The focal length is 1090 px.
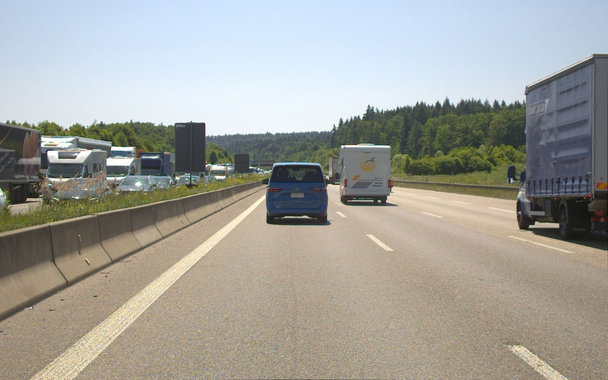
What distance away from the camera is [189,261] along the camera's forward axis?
1826 cm

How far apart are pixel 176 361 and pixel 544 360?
3.02 m

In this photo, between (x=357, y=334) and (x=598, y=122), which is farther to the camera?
(x=598, y=122)

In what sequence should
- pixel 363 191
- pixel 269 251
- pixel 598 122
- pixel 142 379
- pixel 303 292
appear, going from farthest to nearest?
pixel 363 191, pixel 598 122, pixel 269 251, pixel 303 292, pixel 142 379

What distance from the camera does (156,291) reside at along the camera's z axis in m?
13.8

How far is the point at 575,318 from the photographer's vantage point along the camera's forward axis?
1169cm

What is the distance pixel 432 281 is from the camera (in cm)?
1541

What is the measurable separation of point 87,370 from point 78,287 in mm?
5730

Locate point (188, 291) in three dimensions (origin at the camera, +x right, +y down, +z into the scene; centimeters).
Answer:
(-145, 134, 1389)

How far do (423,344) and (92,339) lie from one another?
298cm

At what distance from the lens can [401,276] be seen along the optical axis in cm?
1622

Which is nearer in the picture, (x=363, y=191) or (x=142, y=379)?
(x=142, y=379)

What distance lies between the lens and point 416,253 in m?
21.0

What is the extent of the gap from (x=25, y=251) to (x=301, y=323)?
3.34 metres

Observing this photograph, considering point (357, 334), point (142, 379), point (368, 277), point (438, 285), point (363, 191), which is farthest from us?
point (363, 191)

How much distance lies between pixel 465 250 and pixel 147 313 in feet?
38.0

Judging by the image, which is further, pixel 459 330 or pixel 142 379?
pixel 459 330

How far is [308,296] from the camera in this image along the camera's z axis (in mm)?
13489

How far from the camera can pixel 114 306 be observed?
1234 cm

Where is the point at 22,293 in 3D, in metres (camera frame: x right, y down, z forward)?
(-3.00, 1.15, 11.65)

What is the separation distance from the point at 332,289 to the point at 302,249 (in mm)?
7425

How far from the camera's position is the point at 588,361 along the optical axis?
8.92 m

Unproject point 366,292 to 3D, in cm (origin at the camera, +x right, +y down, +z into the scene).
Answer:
(83, 135, 1388)
